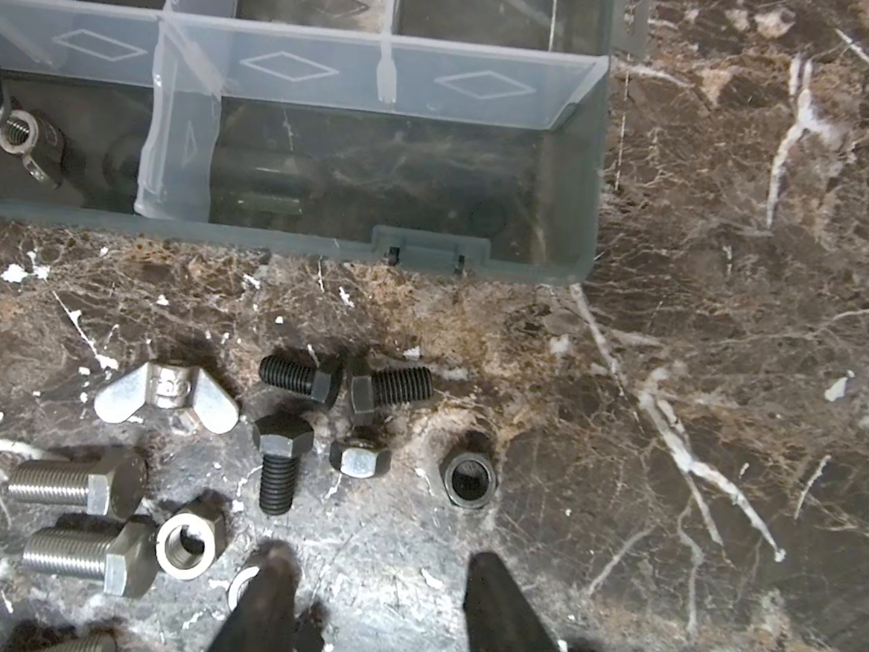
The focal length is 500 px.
(1) how far r the fingers from the marble at column 749, row 396
(Unit: cm)
Solution: 19.0
(2) Report the distance the loose screws at column 78, row 485 lies ahead of the fingertips along the gripper's heading. (Unit: cm)
Solution: 8.3
(3) Tell me the sideways offset of the loose screws at column 78, row 485 relative to the end effector. (Unit: cm) Count left as positive.
Solution: +12.0
